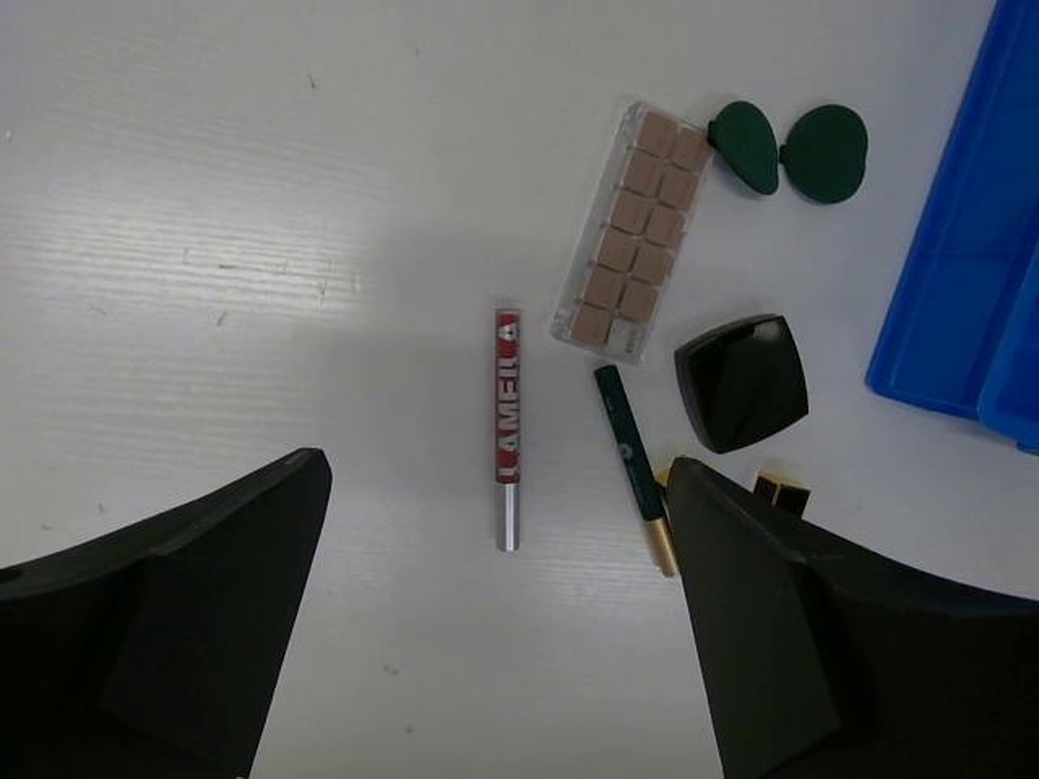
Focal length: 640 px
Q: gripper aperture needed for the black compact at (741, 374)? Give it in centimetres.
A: The black compact at (741, 374): about 6.9cm.
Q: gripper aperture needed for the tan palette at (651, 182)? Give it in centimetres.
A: The tan palette at (651, 182): about 5.1cm.
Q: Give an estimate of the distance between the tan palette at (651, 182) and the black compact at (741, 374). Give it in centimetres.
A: About 11.5cm.
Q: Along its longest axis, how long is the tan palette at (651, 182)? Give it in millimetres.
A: About 127mm.
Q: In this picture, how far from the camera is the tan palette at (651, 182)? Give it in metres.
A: It's about 0.331m away.
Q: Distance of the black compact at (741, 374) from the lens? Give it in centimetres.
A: Its depth is about 35.2cm.
